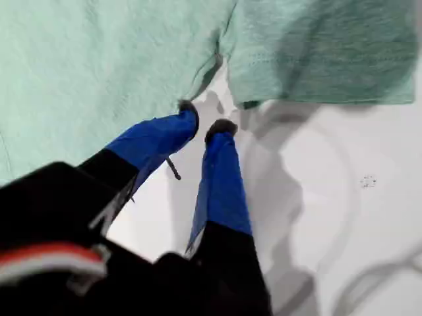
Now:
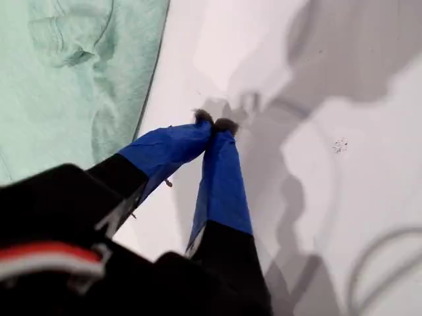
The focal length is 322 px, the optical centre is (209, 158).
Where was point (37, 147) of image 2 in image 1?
[31, 106]
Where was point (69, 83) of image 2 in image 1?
[80, 47]
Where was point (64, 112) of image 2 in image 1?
[69, 76]
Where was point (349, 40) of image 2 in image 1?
[405, 82]
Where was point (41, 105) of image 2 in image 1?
[42, 61]
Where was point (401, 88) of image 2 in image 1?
out of view
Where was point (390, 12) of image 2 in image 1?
out of view
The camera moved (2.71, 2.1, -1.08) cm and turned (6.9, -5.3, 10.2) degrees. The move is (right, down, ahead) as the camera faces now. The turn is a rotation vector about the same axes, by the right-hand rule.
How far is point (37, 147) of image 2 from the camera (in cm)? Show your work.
Match in image 1: (31, 106)
Lens distortion: small
Corrected for the turn = (31, 106) rotated by (-6.9, 5.3, -10.2) degrees = (66, 174)
Shift in x = 66 - 37 = 29 px
Pixels from centre = 66 - 209 = -143 px
Depth = (focal length * move right - pixels from centre * move ahead) / shift = (322 * 2.71 - (-143) * (-1.08)) / 29 = (872.62 - 154.44) / 29 = 718.18 / 29 = 24.8 cm
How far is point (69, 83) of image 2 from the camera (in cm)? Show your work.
Match in image 1: (80, 47)
Lens distortion: small
Corrected for the turn = (80, 47) rotated by (-6.9, 5.3, -10.2) degrees = (103, 112)
Shift in x = 103 - 69 = 34 px
Pixels from centre = 103 - 209 = -106 px
Depth = (focal length * move right - pixels from centre * move ahead) / shift = (322 * 2.71 - (-106) * (-1.08)) / 34 = (872.62 - 114.48) / 34 = 758.14 / 34 = 22.3 cm
